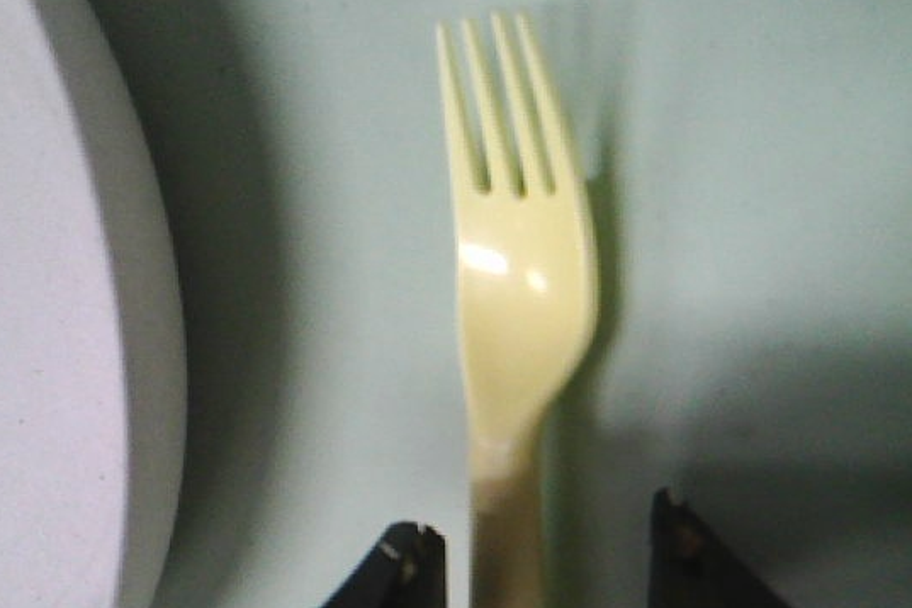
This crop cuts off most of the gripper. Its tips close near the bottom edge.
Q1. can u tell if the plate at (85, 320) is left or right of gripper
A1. left

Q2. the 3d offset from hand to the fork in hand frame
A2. 4 mm left, 45 mm up, 26 mm forward

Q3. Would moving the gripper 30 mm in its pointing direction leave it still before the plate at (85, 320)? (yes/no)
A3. yes

